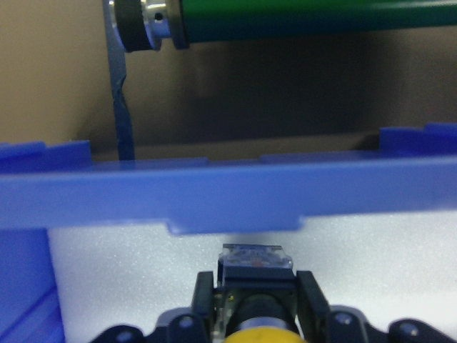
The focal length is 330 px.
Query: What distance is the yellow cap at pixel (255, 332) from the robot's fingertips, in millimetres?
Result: ~47 millimetres
